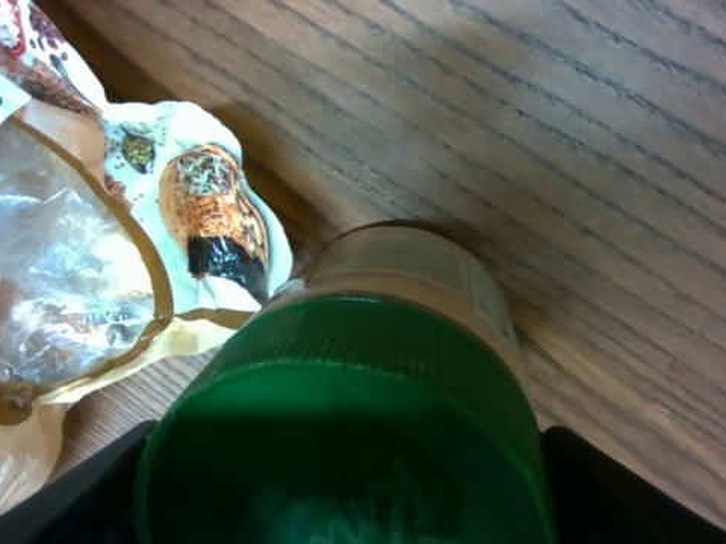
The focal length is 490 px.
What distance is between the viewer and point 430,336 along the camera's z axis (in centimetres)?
7.6

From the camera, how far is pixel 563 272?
0.14 metres

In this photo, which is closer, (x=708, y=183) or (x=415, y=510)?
(x=415, y=510)

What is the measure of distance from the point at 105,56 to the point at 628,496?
16.6 cm

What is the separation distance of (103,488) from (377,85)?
4.33 inches

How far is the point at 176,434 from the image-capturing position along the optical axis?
72mm

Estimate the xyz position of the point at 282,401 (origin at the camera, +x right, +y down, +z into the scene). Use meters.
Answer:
(-0.011, 0.018, 0.068)

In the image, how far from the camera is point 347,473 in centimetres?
6.9

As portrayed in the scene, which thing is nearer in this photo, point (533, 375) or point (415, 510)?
point (415, 510)

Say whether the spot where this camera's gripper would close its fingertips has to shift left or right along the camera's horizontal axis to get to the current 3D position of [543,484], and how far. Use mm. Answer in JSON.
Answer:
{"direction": "right", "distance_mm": 26}

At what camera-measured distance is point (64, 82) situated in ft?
0.37

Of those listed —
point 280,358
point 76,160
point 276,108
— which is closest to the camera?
point 280,358

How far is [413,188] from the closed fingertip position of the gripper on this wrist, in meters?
0.07

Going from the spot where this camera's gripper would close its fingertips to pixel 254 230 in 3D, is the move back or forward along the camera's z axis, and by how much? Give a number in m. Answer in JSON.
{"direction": "forward", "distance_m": 0.026}

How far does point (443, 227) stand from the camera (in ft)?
0.46

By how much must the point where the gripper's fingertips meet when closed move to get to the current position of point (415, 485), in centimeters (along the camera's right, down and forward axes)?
(0.7, -0.5, -2.7)

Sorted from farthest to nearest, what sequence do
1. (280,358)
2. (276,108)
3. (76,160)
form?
(276,108), (76,160), (280,358)

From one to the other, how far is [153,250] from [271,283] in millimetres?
32

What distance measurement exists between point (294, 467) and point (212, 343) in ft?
0.28

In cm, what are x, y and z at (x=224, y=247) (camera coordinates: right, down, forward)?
(-3.8, -0.7, 13.3)

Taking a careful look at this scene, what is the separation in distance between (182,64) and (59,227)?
57 millimetres

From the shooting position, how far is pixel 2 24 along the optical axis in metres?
0.11

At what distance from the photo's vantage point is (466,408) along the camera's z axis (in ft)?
0.21

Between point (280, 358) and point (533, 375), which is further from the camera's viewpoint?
point (533, 375)

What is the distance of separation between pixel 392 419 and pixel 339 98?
0.10 meters

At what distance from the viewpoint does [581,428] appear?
15.1 centimetres

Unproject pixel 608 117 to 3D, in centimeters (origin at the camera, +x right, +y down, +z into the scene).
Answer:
(6.3, -4.0, 12.4)
